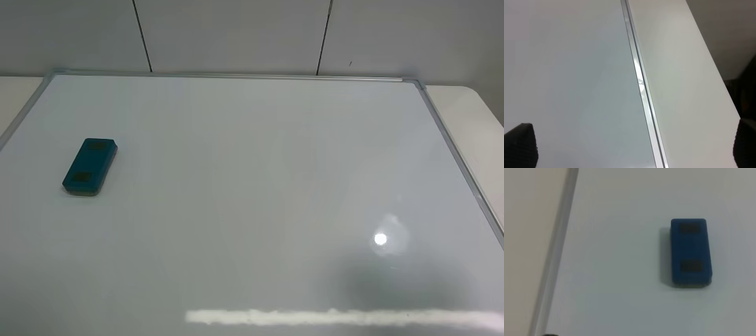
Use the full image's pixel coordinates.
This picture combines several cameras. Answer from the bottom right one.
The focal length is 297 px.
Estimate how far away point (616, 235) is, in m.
0.451
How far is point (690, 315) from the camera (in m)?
0.390
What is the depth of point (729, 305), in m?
0.396
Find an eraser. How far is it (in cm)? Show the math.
Position in the image: (690, 252)
Edge pixels: (670, 253), (710, 252)
Span in pixels = √((710 - 670)² + (253 - 252)²) = 40 px
True span ≈ 5.5 cm
Depth = focal length × true span / span in pixels = 297 × 5.5 / 40 = 40.8 cm
